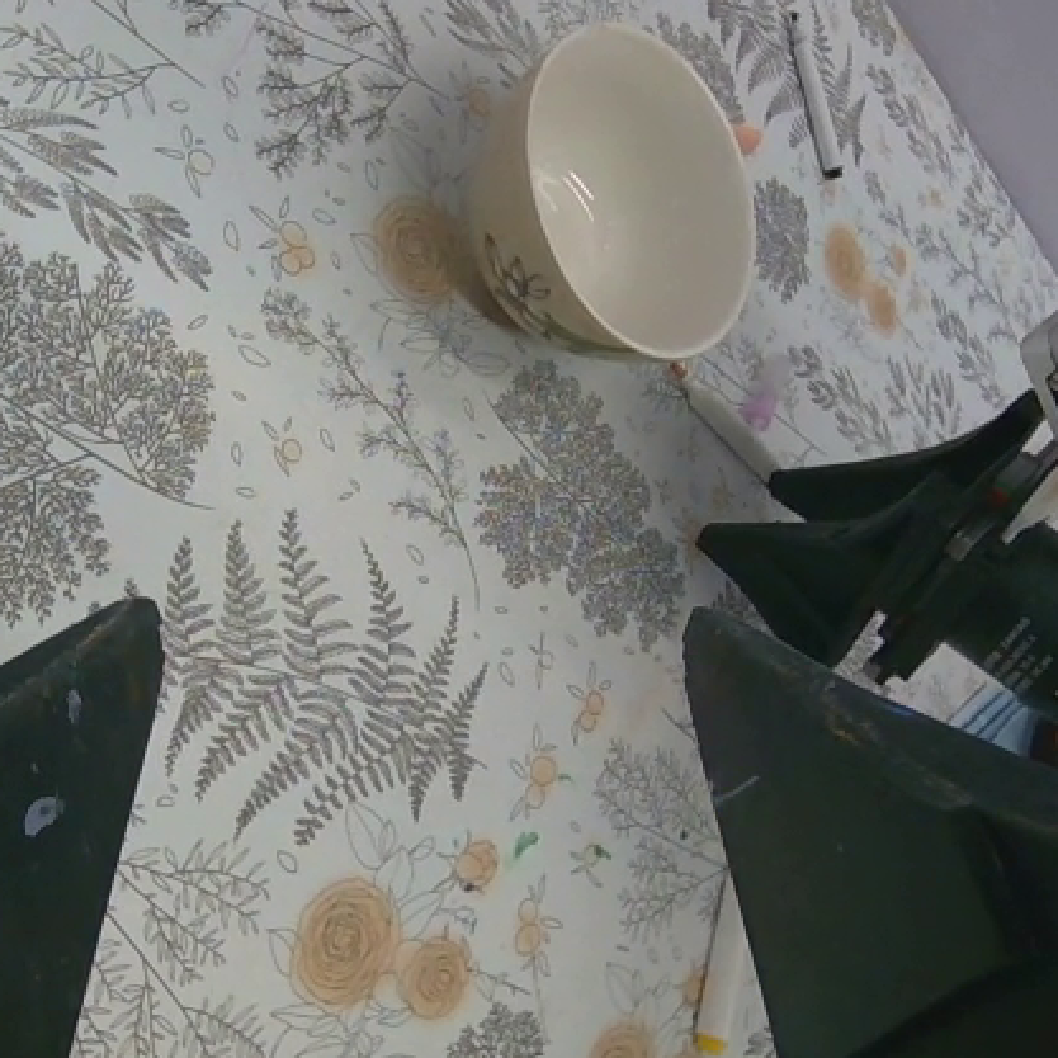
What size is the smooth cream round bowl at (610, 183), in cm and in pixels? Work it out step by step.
True span ≈ 11.4 cm
Edge pixels: (611, 26), (611, 356)
Span in pixels = 356 − 26 = 330 px
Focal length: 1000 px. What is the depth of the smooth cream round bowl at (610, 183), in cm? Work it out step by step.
Distance = focal length × true span / span in pixels = 1000 × 11.4 / 330 = 34.5 cm
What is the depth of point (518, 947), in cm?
36.2
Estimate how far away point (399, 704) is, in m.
0.340
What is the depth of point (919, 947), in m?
0.080
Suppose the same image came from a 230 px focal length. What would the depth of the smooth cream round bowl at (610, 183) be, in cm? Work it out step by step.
Distance = focal length × true span / span in pixels = 230 × 11.4 / 330 = 7.9 cm
